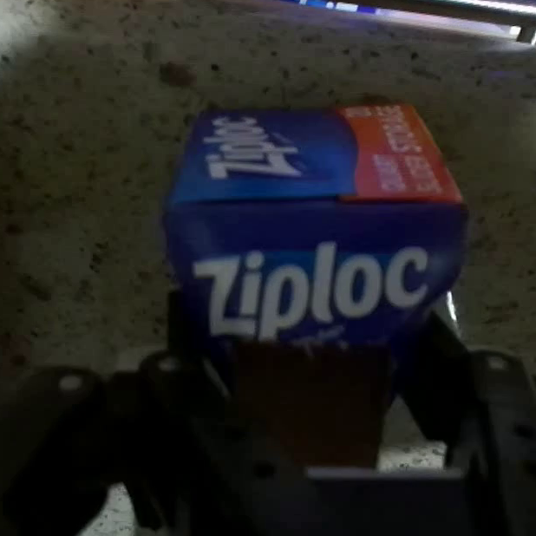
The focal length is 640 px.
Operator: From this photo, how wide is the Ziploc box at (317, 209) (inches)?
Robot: 2.4 inches or so.
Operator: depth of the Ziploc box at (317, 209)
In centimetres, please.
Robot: The camera is 12.4 centimetres from the Ziploc box at (317, 209).
